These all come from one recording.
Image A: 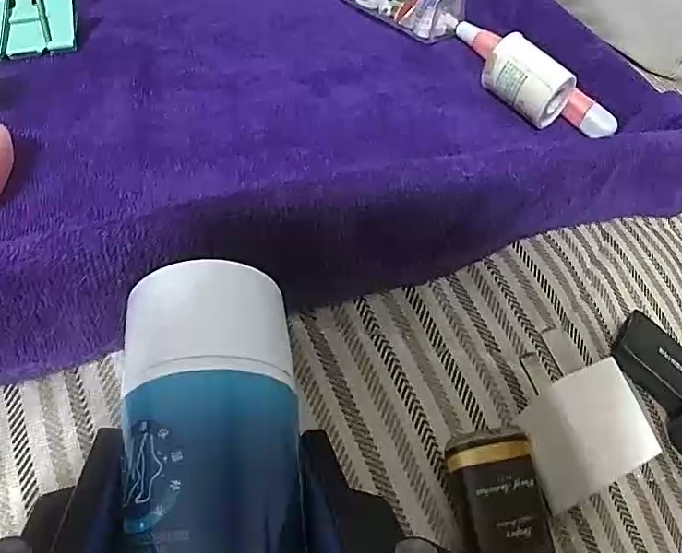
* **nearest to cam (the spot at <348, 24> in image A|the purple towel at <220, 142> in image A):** the purple towel at <220, 142> in image A
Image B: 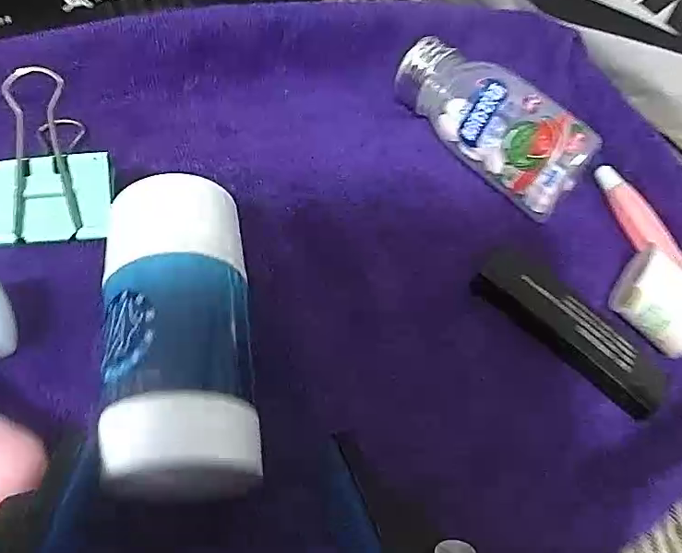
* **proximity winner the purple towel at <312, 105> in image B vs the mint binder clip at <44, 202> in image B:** the mint binder clip
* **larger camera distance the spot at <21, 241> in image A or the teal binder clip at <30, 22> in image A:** the teal binder clip at <30, 22> in image A
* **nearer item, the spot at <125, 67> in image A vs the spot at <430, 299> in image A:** the spot at <430, 299> in image A
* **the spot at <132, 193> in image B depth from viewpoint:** 5 in
